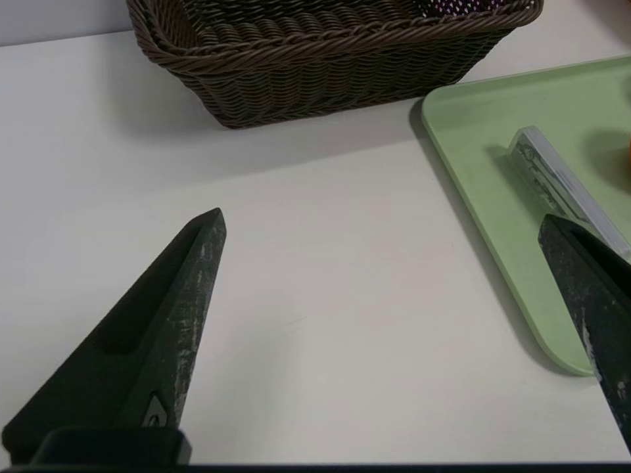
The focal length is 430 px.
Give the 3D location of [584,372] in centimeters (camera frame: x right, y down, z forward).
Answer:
(17.0, 8.6, 25.3)

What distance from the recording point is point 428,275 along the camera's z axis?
0.298 m

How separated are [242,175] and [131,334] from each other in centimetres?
27.7

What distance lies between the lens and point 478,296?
28.9 cm

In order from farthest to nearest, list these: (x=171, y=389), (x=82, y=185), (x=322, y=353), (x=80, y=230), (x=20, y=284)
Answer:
(x=82, y=185), (x=80, y=230), (x=20, y=284), (x=322, y=353), (x=171, y=389)

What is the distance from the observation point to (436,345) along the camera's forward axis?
0.893 ft

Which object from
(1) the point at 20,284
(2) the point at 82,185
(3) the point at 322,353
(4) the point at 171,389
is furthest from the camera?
(2) the point at 82,185

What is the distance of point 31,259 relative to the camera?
31.1 centimetres

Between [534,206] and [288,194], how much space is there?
0.194 m

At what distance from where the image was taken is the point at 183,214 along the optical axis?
32.9 cm

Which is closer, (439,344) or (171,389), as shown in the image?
(171,389)

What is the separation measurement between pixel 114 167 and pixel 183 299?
0.990 ft

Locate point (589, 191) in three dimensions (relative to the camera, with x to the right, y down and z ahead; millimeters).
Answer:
(225, -37, 330)

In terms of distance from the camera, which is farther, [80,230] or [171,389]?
[80,230]

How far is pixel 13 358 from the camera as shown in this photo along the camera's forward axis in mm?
275

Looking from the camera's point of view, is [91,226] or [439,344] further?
[91,226]

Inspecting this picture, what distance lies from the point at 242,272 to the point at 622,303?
9.83 inches

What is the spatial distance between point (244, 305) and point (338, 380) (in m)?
0.080

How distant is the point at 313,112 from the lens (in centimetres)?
37.4

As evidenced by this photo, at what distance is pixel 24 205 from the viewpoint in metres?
0.335

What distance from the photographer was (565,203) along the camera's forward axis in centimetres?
29.7

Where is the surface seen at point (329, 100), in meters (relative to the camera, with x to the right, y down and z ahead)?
(0.013, -0.116, 0.362)

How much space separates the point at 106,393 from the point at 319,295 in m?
0.228
